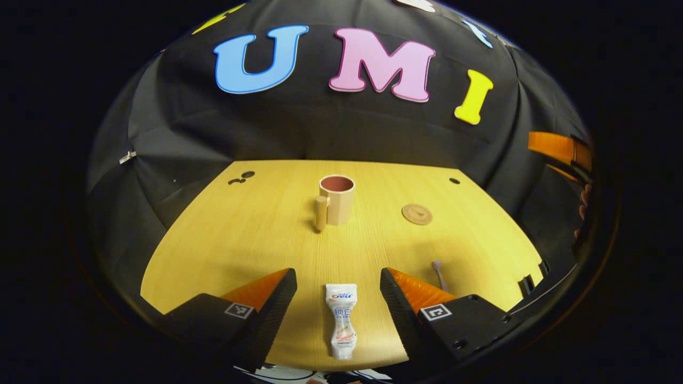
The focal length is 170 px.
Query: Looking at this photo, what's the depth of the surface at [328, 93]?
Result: It's roughly 44.8 cm from the lens.
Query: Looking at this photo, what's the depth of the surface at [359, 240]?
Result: It's roughly 35.6 cm from the lens.
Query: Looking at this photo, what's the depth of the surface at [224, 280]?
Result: It's roughly 23.0 cm from the lens.
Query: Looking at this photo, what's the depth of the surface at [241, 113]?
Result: It's roughly 46.4 cm from the lens.
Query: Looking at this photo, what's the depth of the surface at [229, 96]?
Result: It's roughly 39.8 cm from the lens.
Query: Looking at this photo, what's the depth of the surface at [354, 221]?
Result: It's roughly 40.6 cm from the lens.
